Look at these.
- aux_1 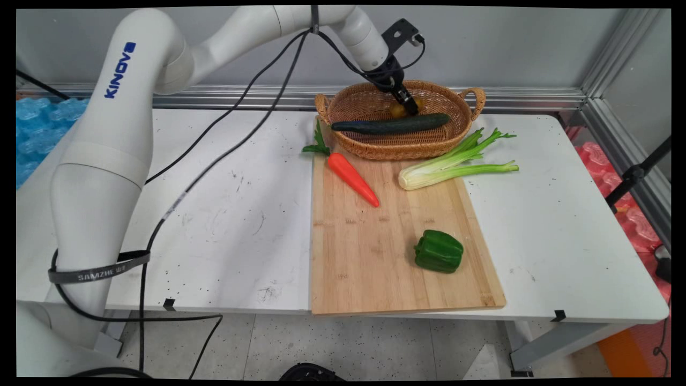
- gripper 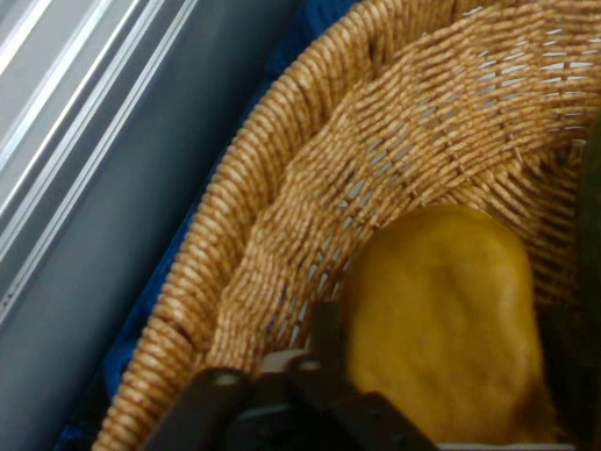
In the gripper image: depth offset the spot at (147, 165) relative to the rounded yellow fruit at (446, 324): 31.0 centimetres
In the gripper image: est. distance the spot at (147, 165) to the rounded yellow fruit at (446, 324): 34.7 centimetres
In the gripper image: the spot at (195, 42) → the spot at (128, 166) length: 10.9 centimetres
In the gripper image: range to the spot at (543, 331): 17.0 centimetres
